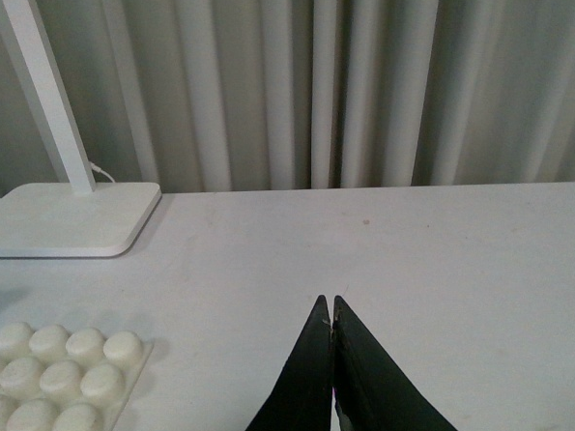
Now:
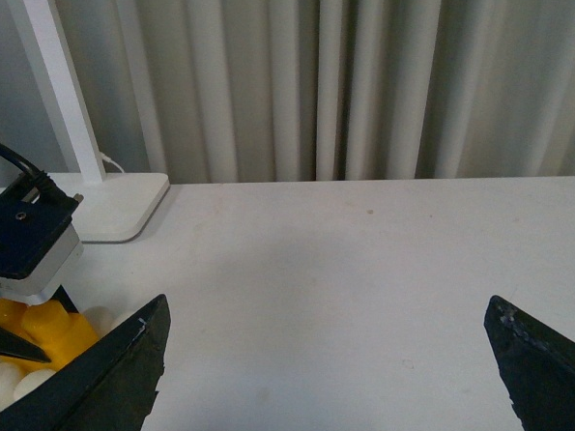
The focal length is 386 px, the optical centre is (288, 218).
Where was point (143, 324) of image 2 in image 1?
on the gripper
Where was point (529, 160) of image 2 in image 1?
[526, 166]
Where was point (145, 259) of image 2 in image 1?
[136, 275]
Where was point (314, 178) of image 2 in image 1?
[309, 185]
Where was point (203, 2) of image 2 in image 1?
[193, 7]
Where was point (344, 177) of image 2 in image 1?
[340, 184]
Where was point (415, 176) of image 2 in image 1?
[411, 182]
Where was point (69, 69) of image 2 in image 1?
[55, 78]
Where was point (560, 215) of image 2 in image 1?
[559, 224]
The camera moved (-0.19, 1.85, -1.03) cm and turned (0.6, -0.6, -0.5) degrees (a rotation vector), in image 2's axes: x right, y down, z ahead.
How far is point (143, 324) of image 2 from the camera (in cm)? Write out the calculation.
Same point in image 1: it moves with the camera, so can't triangulate
Depth ≈ 8.4 cm
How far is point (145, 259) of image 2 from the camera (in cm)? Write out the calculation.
Same point in image 1: (136, 275)
Lens distortion: small
With the camera's turn undone = (136, 275) rotated by (-0.6, 0.6, 0.5) degrees = (140, 278)
Shift in y = 278 - 259 = 19 px
Pixels from centre = 278 - 218 = 60 px
Depth = (focal length · move down - pixels from centre · move ahead) / shift = (386 · 1.85 - 60 · (-1.03)) / 19 = (714.1 - (-61.8)) / 19 = 775.9 / 19 = 40.8 cm
